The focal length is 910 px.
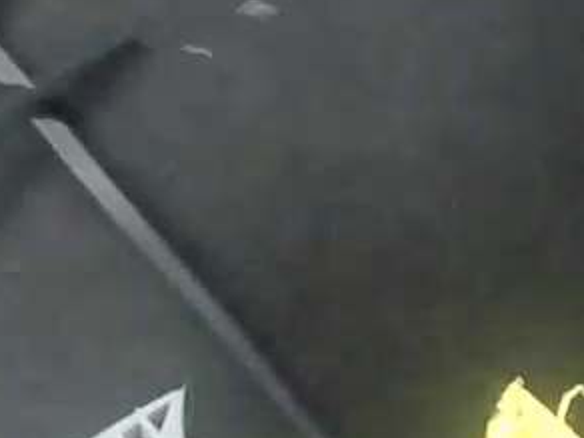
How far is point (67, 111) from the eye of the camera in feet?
0.55

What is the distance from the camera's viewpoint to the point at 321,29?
172 millimetres

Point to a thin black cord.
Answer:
(207, 317)

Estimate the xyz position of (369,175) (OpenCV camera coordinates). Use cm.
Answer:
(1.4, -0.8, 16.9)

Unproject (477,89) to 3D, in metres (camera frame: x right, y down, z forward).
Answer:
(0.034, -0.024, 0.171)

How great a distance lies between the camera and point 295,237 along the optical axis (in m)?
0.17

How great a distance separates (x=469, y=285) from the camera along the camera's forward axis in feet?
0.55

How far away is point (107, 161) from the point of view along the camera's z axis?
0.17m

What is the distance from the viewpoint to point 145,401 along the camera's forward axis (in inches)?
6.36

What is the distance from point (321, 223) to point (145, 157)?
0.03 m

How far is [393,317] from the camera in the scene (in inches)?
6.51

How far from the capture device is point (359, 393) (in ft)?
0.54

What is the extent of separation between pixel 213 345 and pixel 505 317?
0.176 ft

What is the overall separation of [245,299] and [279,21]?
52mm

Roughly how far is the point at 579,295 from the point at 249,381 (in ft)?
0.20
